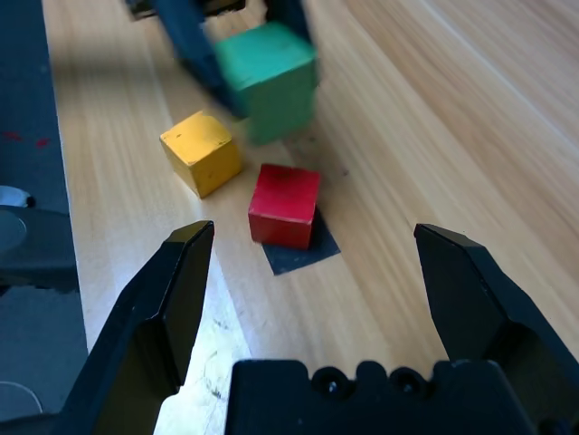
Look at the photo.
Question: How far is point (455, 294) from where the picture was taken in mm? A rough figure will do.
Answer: Measured from the camera, point (455, 294) is 101mm away.

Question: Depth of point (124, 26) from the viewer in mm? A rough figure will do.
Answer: Along the camera's viewing axis, point (124, 26) is 375mm out.

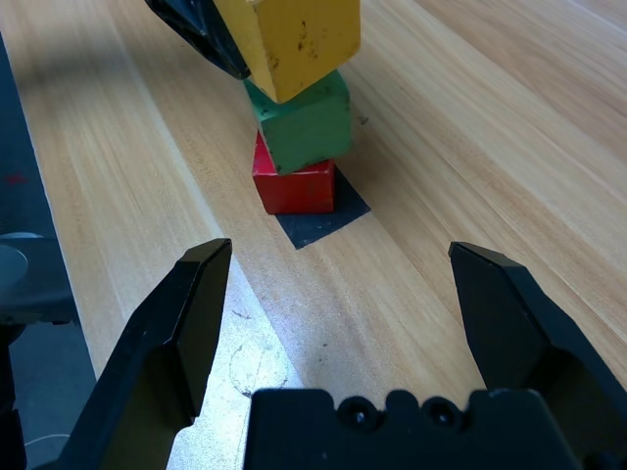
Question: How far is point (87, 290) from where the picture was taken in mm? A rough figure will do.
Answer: Measured from the camera, point (87, 290) is 218mm away.

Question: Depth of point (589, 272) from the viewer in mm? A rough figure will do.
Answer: Along the camera's viewing axis, point (589, 272) is 184mm out.

